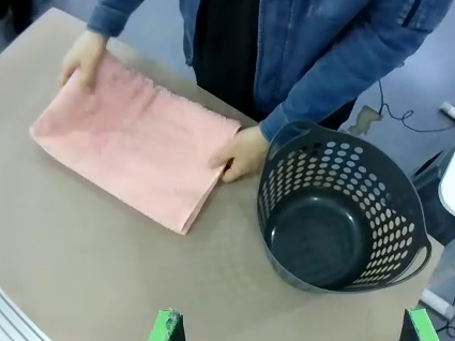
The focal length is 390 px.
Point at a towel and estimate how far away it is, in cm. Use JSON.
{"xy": [133, 142], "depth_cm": 73.3}
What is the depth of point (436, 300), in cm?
158.4
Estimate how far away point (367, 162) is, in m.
0.619
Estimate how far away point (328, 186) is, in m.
0.720
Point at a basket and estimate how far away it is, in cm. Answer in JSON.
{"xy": [342, 212], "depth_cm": 74.7}
